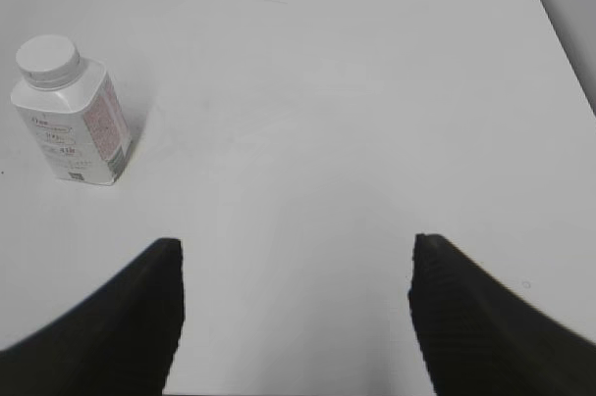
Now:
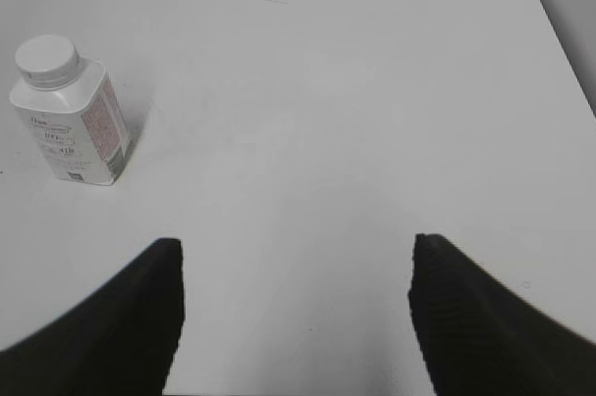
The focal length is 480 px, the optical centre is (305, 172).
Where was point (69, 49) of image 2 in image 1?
[70, 49]
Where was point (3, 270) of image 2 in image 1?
[4, 270]
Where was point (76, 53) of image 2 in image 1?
[76, 53]
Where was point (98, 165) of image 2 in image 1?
[99, 164]
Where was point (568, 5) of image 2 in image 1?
[569, 5]
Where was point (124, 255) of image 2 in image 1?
[124, 255]
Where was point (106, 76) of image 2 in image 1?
[107, 77]
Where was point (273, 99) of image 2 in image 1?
[273, 99]
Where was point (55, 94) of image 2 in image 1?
[56, 94]
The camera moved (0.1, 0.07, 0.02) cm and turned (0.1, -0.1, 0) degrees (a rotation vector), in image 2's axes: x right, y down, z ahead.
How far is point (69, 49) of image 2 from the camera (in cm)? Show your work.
Match in image 1: (70, 49)
Lens distortion: small
With the camera's turn undone = (70, 49) rotated by (-0.1, 0.1, 0) degrees = (71, 50)
Disparity in x = 71 - 69 = 2 px, too small to triangulate
Estimated depth ≈ 34.1 cm
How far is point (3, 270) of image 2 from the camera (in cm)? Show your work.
Match in image 1: (4, 270)
Lens distortion: small
With the camera's turn undone = (4, 270) rotated by (-0.1, 0.1, 0) degrees = (5, 271)
Disparity in x = 5 - 3 = 2 px, too small to triangulate
Estimated depth ≈ 36.6 cm
